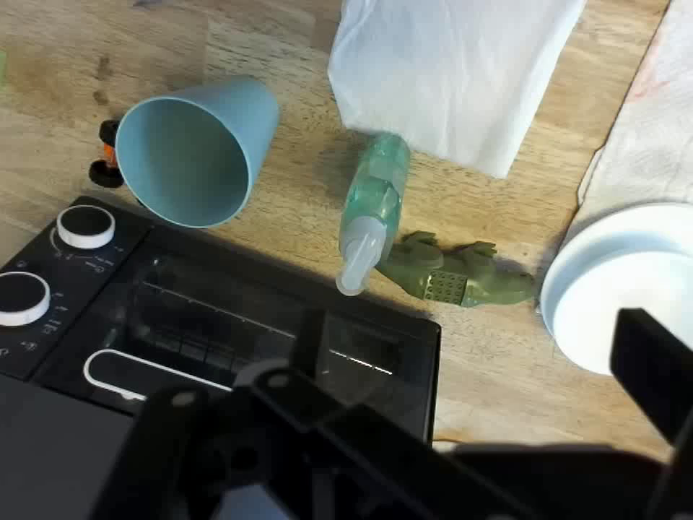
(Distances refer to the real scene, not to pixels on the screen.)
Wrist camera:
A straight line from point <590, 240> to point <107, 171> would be 0.428 metres long.
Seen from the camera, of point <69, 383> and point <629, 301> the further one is point <629, 301>.
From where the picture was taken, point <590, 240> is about 0.459 metres away.
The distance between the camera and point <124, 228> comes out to 0.484 metres.
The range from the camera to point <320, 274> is 0.537 metres.
